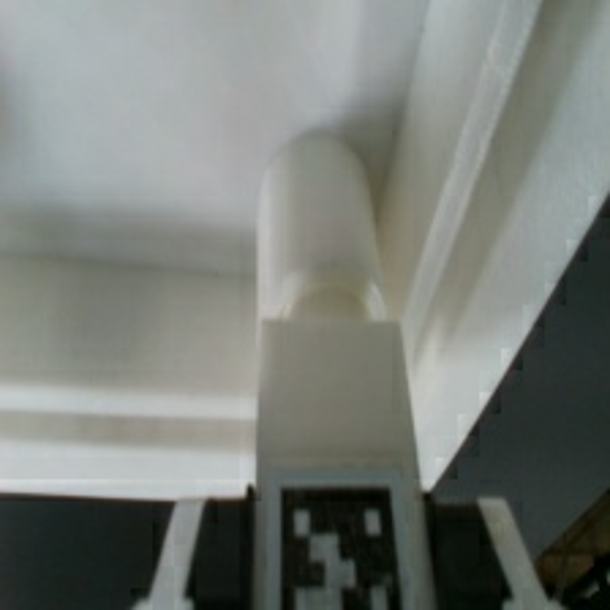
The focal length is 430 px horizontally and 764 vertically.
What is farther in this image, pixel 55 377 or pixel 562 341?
pixel 562 341

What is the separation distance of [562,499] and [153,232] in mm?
235

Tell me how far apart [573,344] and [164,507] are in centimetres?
19.1

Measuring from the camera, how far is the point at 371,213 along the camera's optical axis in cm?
11.7

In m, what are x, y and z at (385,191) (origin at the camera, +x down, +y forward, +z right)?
(-0.018, 0.125, 0.022)

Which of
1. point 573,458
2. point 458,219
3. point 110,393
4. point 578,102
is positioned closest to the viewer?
point 578,102

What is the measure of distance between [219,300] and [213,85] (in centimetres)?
4.3

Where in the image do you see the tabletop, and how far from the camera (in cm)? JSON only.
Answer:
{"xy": [137, 164], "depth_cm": 11.5}

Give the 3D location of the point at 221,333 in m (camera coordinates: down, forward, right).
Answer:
(0.006, 0.133, -0.027)

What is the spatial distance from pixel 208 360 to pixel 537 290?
9.0cm

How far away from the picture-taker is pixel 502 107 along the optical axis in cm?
8.8

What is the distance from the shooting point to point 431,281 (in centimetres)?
11.2

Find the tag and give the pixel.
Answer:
(339, 546)

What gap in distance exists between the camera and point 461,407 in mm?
126

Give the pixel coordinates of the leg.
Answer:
(333, 396)

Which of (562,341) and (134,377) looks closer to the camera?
(134,377)

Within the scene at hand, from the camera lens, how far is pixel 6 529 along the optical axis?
217 mm

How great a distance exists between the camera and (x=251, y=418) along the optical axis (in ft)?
0.436

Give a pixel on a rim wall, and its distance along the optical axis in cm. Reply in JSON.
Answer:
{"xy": [505, 191], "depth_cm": 9.0}

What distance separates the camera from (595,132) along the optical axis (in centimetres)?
8.2

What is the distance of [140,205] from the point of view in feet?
0.399
